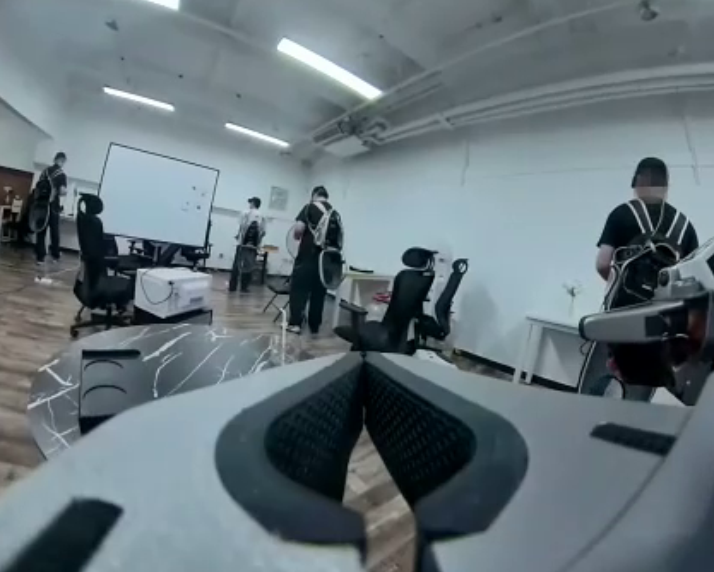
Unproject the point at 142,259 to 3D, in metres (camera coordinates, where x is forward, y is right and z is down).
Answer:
(2.518, -2.490, -0.195)

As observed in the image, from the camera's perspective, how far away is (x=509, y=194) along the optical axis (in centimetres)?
254.7

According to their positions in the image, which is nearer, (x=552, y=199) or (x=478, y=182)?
(x=552, y=199)

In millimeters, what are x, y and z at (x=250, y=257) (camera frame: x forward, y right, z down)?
(4368, -1875, -453)

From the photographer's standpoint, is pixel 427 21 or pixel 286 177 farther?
pixel 286 177

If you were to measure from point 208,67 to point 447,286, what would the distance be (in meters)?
4.639

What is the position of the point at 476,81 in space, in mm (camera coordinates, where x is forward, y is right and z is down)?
(2500, 1606, -2597)

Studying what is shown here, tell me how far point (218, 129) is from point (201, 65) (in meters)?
1.778

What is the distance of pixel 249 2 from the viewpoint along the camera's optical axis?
1670 millimetres

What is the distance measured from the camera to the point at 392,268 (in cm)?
391.5

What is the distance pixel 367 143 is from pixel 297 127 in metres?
1.760

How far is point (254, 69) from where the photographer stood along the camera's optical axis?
2837 mm

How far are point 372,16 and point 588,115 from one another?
2628 millimetres

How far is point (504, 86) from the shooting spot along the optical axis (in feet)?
7.438

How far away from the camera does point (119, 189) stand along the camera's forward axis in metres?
1.893

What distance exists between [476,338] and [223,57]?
5.099 metres

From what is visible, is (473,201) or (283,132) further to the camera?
(283,132)

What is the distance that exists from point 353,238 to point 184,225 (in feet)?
9.411

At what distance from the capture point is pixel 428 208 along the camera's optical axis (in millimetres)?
3402

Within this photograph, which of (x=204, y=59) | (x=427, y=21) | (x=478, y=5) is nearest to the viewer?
(x=478, y=5)

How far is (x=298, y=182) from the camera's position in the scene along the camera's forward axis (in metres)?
5.940

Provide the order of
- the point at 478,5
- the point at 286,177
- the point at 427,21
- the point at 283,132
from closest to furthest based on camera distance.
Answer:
1. the point at 478,5
2. the point at 427,21
3. the point at 283,132
4. the point at 286,177

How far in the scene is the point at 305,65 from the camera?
2681 millimetres
